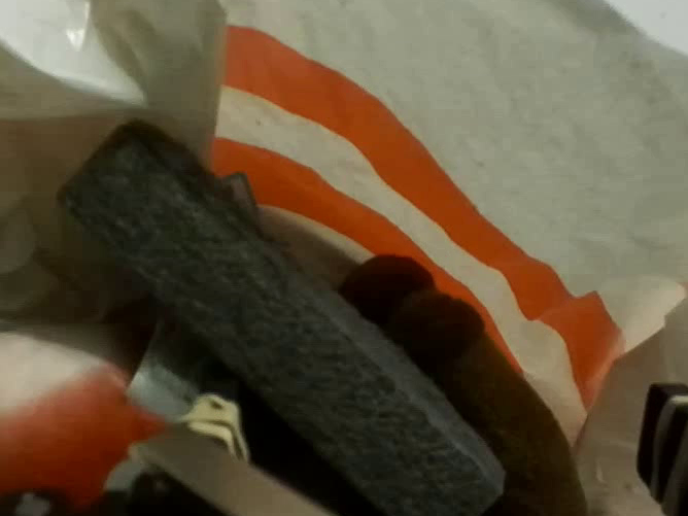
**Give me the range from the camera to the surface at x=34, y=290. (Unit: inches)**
7.9 in.

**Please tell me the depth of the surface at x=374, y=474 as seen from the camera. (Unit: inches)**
6.3 in.

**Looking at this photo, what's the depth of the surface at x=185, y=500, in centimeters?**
10.4 cm.

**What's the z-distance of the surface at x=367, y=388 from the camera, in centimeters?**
15.5 cm.

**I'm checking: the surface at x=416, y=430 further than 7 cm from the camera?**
Yep.

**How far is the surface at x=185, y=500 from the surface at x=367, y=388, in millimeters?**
58 mm.

